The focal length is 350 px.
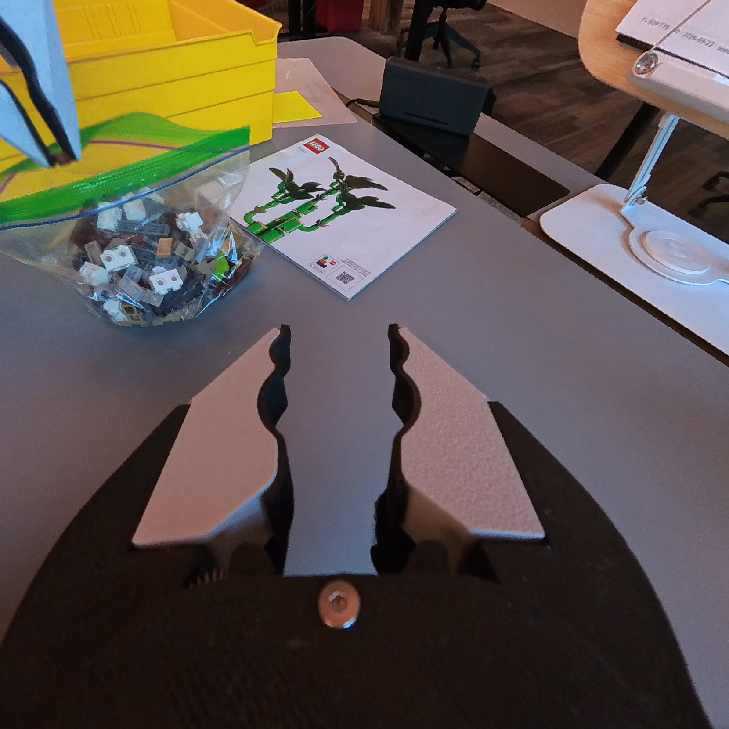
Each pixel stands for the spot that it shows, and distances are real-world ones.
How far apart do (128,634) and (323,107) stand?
0.560 metres

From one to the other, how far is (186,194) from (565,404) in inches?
10.86

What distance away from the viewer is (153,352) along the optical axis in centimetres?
23.0

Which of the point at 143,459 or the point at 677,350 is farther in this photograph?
the point at 677,350

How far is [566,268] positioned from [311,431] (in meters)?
0.284

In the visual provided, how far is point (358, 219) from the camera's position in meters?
0.338

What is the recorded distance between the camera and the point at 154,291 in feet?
0.662

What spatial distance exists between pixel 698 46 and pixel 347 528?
1.217 feet

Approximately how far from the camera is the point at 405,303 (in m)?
0.288

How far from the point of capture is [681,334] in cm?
31.9

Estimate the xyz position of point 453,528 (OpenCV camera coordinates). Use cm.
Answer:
(1.6, 3.0, 6.6)

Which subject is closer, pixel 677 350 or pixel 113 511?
pixel 113 511

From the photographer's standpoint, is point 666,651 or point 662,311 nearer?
point 666,651

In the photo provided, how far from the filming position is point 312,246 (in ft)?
1.007

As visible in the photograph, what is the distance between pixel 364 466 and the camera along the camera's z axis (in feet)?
0.691

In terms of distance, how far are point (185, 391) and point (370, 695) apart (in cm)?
21.1

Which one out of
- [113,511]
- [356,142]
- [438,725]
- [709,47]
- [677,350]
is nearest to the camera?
[438,725]

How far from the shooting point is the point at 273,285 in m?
0.277

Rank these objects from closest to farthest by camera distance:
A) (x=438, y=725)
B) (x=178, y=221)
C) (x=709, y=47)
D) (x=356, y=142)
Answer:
(x=438, y=725), (x=178, y=221), (x=709, y=47), (x=356, y=142)

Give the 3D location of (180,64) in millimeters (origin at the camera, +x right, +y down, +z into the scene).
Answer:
(-153, -249, 278)

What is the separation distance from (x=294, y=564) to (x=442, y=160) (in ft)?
1.457

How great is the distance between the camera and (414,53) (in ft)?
6.466

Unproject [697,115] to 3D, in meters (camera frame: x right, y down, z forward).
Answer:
(0.224, -0.170, 0.250)
